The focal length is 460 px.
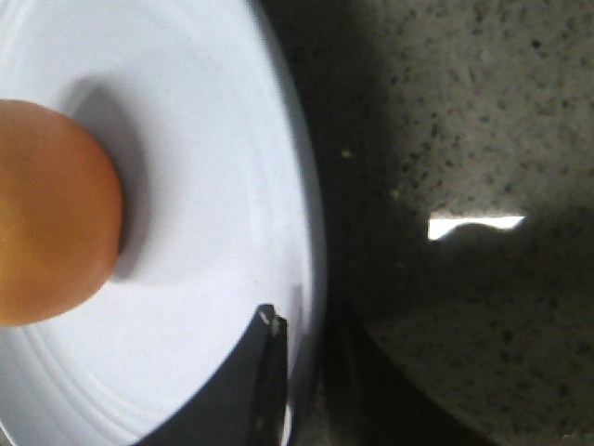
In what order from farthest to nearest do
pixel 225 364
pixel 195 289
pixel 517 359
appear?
pixel 195 289, pixel 517 359, pixel 225 364

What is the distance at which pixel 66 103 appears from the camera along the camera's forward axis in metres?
0.18

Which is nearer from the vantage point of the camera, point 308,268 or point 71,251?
point 308,268

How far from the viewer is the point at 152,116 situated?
0.489 feet

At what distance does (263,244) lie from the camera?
13.2 cm

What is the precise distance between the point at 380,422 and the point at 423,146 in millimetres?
67

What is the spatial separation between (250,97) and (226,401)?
3.07 inches

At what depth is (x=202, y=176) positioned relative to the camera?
14.1cm

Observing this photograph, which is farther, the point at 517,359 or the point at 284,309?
the point at 284,309

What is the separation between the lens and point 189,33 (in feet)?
0.43

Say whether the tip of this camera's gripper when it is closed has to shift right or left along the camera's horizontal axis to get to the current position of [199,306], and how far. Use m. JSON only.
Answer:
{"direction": "left", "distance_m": 0.035}

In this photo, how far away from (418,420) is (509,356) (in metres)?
0.05

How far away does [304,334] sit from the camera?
0.336 feet

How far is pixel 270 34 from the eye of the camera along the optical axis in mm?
126

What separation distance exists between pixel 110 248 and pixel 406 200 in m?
0.10

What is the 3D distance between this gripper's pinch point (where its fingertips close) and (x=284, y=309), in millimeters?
13

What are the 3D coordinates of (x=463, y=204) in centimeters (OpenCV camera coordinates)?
(4.0, -0.2, 10.7)

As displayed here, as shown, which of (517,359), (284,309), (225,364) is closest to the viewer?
(225,364)

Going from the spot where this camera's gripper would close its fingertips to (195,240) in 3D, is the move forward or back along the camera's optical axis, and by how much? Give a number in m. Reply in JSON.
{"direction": "forward", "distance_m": 0.032}

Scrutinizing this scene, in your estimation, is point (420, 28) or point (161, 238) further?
point (161, 238)

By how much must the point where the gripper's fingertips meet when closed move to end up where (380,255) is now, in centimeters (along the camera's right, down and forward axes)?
(2.0, -2.0, 0.5)

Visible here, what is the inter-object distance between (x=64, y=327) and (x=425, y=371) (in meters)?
0.16

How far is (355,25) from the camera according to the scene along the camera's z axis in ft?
0.38

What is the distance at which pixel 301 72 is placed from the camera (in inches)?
4.97

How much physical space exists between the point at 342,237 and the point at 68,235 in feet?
0.27

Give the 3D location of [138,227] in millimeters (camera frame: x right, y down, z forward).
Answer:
(-56, 5, 165)

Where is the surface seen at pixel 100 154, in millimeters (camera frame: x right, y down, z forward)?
(-64, -19, 153)
